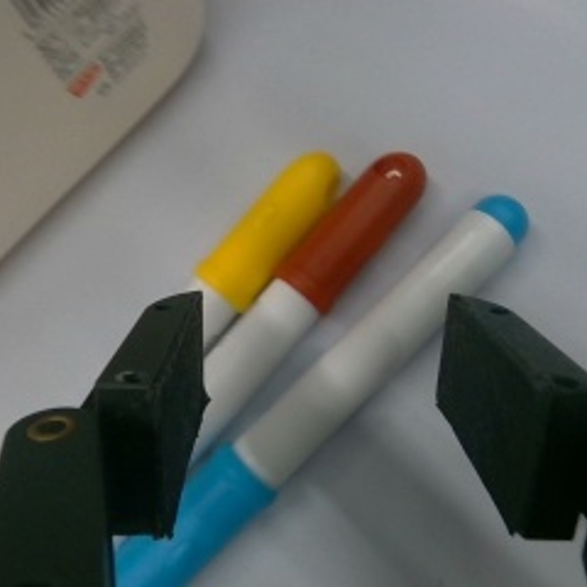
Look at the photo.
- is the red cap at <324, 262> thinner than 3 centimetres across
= Yes
